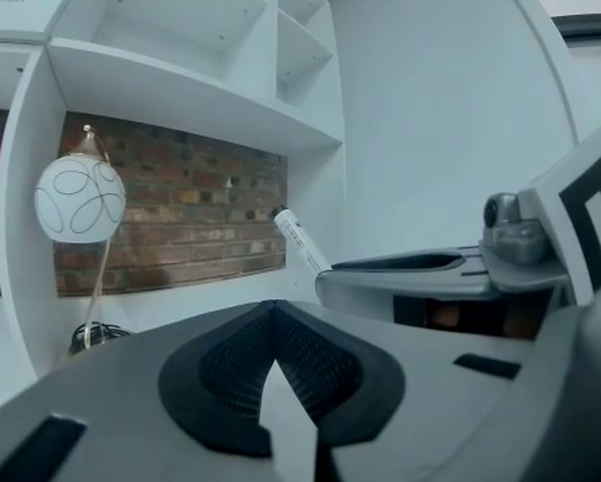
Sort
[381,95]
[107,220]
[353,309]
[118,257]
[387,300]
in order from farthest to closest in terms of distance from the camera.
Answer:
[381,95] → [118,257] → [107,220] → [353,309] → [387,300]

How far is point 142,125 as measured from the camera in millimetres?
386

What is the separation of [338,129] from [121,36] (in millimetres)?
681

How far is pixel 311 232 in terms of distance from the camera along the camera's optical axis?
68.3 centimetres

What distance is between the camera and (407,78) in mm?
654

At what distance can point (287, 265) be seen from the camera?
77.1 cm

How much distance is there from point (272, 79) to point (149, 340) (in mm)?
476

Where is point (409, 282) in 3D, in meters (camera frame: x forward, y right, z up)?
(0.098, 0.054, -0.022)

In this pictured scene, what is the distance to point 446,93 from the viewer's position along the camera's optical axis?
22.83 inches

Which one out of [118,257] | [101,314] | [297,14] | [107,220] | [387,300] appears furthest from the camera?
[297,14]

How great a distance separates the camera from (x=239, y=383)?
8.1 centimetres

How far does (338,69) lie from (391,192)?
1.690 feet

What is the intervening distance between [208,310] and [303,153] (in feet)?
1.932

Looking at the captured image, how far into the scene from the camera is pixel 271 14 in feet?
1.002

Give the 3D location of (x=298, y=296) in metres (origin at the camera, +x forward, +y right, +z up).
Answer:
(0.745, -0.005, -0.200)

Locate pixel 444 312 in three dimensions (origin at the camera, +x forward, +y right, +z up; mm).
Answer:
(87, 67, -35)

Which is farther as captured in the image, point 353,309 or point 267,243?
point 267,243

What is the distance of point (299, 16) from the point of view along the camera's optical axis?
52.2cm

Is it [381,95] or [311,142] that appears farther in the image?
[381,95]

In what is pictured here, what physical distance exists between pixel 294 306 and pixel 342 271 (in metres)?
0.045

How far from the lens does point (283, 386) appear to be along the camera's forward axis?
323mm

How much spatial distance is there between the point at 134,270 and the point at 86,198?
369 millimetres

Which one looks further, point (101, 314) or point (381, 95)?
point (381, 95)
